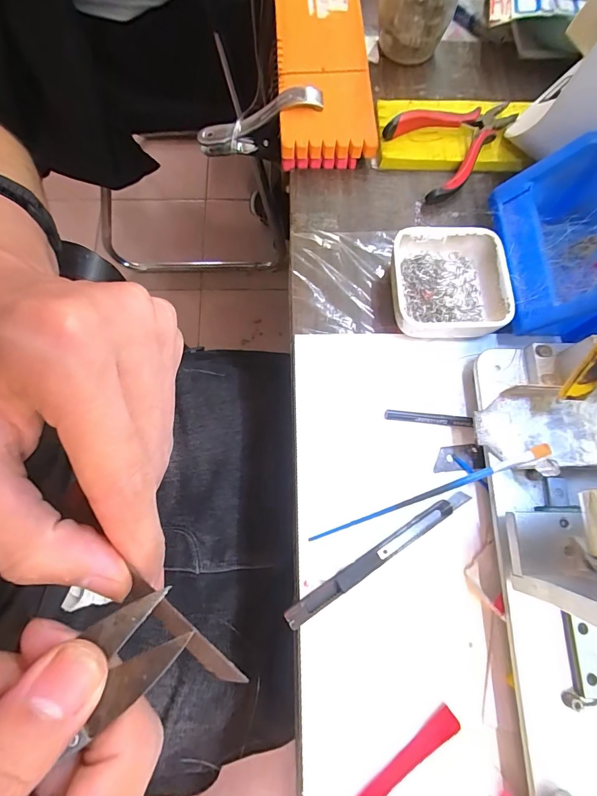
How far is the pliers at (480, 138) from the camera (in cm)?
32.8
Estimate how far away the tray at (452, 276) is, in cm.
28.9
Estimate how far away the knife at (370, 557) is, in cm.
24.8
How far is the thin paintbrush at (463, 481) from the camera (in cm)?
25.0
